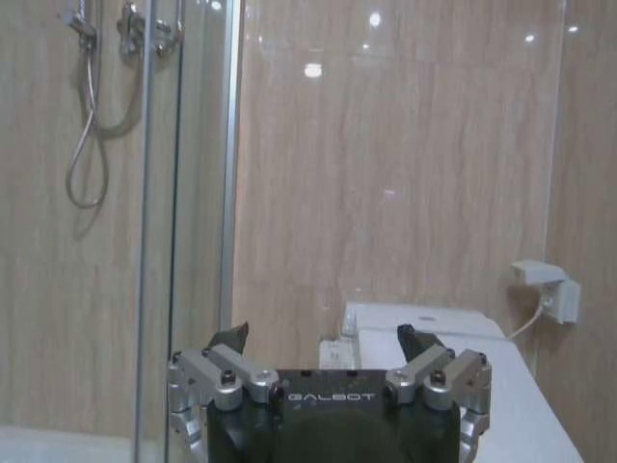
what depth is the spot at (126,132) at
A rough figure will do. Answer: 101cm
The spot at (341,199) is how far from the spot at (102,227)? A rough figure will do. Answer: 78cm
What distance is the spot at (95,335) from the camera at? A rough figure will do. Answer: 102cm
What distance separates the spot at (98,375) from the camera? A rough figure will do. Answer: 102cm
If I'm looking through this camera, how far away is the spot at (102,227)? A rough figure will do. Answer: 102cm
